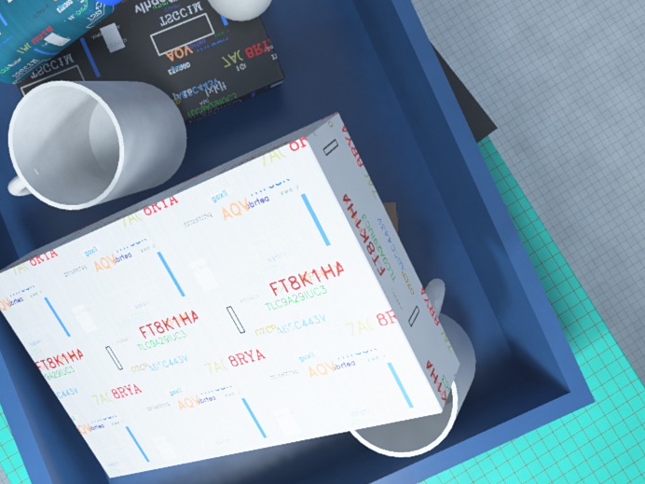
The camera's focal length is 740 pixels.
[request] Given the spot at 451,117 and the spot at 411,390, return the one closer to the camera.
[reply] spot at 411,390
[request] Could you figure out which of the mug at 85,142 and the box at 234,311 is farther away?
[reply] mug
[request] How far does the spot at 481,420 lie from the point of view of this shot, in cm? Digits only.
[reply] 58
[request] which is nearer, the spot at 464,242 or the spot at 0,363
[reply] spot at 0,363
